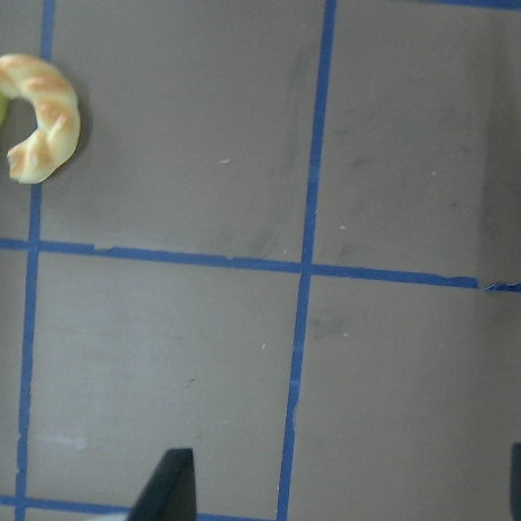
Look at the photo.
Query: With the gripper at the image centre, which of its sides is less likely to bump the tan croissant, right or left?
Result: right
Query: In the camera view, which side of the tan croissant, left or right, faces away from the gripper?
Result: left
